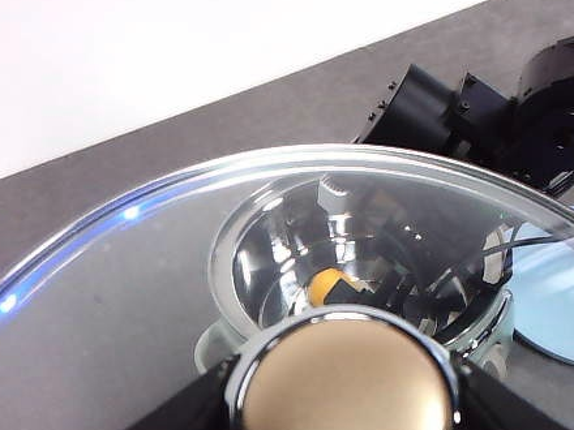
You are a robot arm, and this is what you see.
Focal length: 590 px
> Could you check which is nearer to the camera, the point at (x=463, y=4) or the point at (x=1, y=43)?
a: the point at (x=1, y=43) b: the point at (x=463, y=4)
a
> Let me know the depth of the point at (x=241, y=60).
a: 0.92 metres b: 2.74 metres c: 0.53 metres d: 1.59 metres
a
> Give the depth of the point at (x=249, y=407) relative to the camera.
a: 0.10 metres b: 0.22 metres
a
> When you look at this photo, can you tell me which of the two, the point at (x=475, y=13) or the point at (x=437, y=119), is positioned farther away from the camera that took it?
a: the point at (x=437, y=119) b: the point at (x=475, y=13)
b
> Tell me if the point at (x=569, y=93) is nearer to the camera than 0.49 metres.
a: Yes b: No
a
